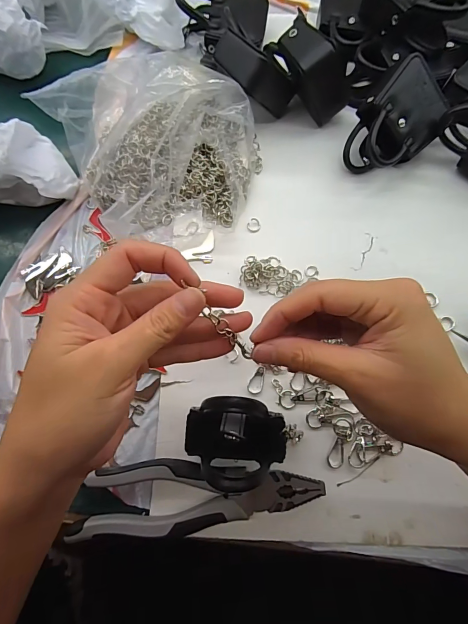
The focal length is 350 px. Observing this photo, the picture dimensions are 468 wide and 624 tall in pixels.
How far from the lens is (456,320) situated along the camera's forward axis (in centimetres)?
31.2

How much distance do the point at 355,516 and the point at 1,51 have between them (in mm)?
552

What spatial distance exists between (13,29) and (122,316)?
35.2 centimetres

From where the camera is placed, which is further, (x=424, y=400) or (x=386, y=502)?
(x=386, y=502)

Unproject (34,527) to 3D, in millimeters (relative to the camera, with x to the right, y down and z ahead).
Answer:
(-101, 109, 175)

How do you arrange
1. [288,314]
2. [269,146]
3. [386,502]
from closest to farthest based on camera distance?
1. [288,314]
2. [386,502]
3. [269,146]

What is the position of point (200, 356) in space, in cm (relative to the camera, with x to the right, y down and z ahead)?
(-2.0, 2.7, 21.0)

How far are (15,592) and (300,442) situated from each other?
0.210 metres

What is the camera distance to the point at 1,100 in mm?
424

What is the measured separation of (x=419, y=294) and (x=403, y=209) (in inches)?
8.52

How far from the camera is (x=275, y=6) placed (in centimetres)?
42.4

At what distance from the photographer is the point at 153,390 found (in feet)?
1.005

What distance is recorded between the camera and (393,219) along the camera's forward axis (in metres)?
0.342

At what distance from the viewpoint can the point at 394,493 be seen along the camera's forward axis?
27.7 cm

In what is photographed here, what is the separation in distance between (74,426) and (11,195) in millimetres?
300

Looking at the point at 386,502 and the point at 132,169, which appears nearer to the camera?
the point at 386,502

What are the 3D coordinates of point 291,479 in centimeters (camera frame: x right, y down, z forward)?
(4.5, 13.1, 27.0)

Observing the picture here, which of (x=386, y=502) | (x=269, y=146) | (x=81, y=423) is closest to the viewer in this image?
(x=81, y=423)

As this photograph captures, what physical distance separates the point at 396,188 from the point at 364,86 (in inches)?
5.24

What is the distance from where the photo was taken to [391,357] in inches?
6.42

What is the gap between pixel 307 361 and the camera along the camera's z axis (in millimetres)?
178

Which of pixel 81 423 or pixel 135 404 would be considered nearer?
pixel 81 423

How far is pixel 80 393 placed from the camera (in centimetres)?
14.9
